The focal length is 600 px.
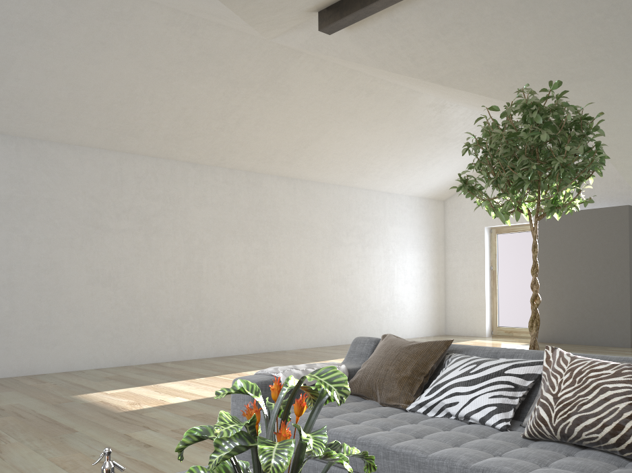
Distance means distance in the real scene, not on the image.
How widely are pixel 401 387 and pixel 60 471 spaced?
192cm

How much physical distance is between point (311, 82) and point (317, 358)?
368 cm

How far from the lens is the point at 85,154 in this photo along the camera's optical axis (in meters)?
7.76

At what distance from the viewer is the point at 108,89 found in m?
6.90

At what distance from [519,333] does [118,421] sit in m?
8.37

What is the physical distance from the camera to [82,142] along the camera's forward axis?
768cm

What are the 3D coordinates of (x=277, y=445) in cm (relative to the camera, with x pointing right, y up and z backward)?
(-8, -41, -116)

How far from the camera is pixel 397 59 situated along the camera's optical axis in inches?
250

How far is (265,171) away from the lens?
941cm

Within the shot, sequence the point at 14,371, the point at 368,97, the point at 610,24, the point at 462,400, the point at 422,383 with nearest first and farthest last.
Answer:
the point at 462,400
the point at 422,383
the point at 610,24
the point at 14,371
the point at 368,97

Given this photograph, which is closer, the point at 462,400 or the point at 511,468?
the point at 511,468

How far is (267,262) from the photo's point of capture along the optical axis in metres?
9.37

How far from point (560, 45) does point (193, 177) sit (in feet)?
17.0

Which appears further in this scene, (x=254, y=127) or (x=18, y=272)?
(x=254, y=127)

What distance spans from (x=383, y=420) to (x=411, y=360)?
45cm

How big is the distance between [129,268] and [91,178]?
1.21 m

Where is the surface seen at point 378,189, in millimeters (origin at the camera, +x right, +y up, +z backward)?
(1146, 859, -10993)

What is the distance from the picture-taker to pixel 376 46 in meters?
6.28

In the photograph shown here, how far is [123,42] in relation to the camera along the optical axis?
6.32 metres

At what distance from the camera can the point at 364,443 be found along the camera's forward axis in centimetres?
220

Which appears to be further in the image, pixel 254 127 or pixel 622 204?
pixel 622 204

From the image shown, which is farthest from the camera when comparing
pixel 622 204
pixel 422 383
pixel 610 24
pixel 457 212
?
pixel 457 212

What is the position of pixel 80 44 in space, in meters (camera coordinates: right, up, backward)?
(-2.29, 1.87, -6.21)
